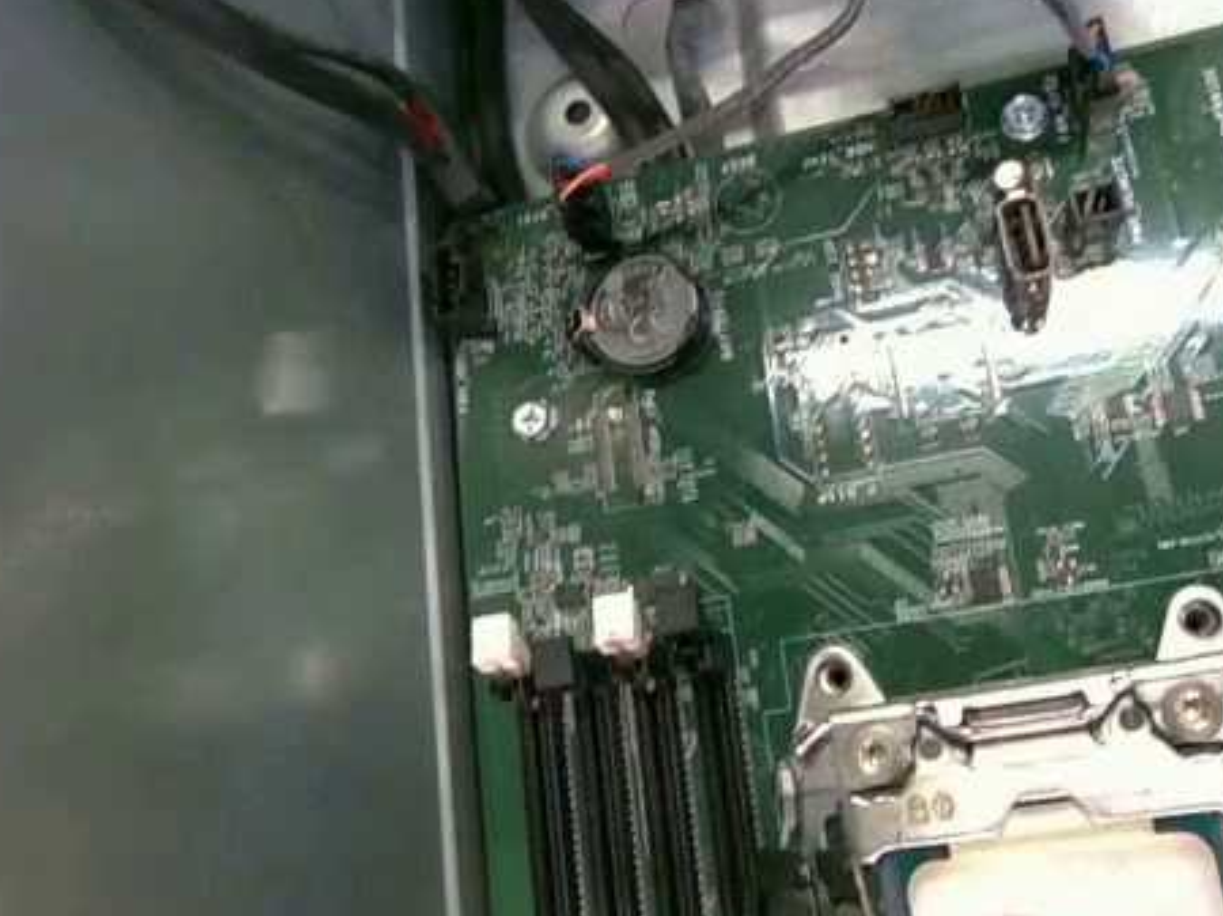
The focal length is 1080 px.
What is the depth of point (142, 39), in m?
0.14
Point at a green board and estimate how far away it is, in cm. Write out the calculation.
Pixel: (909, 479)
Edge pixels: (992, 84), (1135, 656)
Span in the image = √((1135 - 992)² + (656 - 84)²) = 590 px
Physical span ≈ 9.9 cm
Distance from the camera = focal length · physical span / span in the image = 1080 · 9.9 / 590 = 18.1 cm
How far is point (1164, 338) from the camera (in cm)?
17.0
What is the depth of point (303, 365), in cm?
16.1
